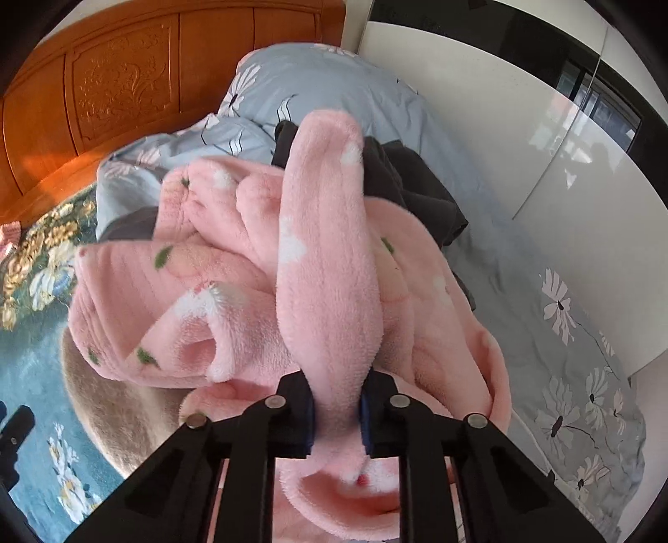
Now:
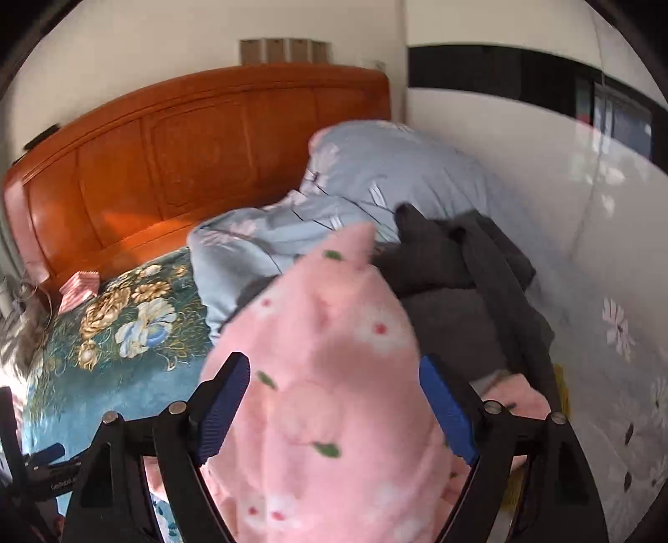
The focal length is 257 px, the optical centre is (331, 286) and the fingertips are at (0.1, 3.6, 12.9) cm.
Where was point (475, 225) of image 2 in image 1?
[372, 146]
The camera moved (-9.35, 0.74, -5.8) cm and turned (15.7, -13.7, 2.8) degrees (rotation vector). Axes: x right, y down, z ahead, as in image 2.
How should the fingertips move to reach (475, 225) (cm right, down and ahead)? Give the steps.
Match in image 1: (372, 146)
Lens distortion: too large to triangulate
Depth by eye ≈ 27.9 cm
Right of the camera ≈ 18.0 cm
Down from the camera ≈ -7.7 cm
Offset = (right, down, depth) - fingertips = (18.0, -7.7, 27.9) - (0.1, 3.6, 12.9) = (17.9, -11.3, 15.0) cm
Between the fingers? no
